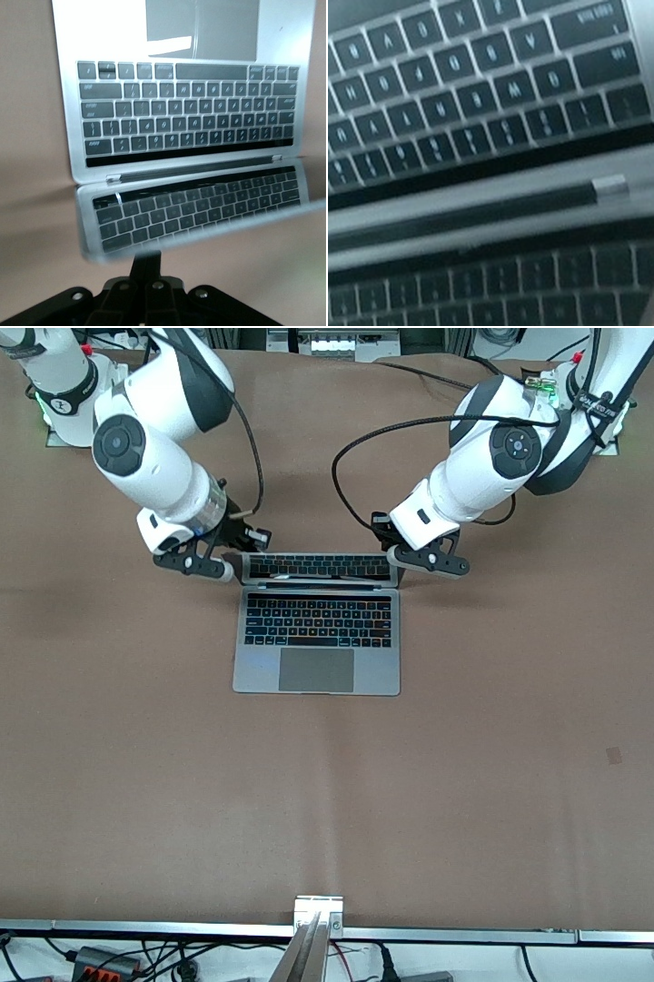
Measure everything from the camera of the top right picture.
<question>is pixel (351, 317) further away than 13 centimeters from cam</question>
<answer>Yes.</answer>
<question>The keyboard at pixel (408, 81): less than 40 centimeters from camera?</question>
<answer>Yes.</answer>
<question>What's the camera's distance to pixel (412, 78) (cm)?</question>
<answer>29.4 centimeters.</answer>
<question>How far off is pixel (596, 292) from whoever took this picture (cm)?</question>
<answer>21.0 centimeters.</answer>
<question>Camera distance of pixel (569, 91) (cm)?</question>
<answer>27.3 centimeters.</answer>
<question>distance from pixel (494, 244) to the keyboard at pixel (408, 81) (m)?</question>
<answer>0.085 meters.</answer>
